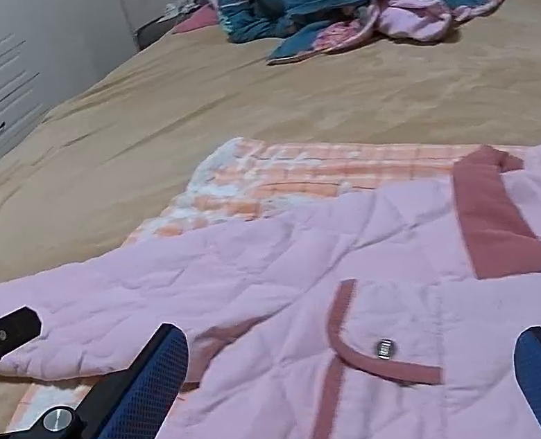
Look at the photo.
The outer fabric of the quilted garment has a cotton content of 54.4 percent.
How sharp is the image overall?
Somewhat soft and grainy

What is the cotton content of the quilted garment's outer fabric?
The outer fabric's cotton content is 54.4 percent.

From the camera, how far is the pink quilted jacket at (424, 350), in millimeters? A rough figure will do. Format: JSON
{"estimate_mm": 241}

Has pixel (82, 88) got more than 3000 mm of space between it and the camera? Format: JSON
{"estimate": false}

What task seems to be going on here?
Folding or arranging a jacket

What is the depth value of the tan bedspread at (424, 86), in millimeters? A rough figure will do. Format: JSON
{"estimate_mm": 652}

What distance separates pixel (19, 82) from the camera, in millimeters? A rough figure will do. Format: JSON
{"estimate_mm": 1862}

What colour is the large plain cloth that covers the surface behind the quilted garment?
The large plain cloth is tan.

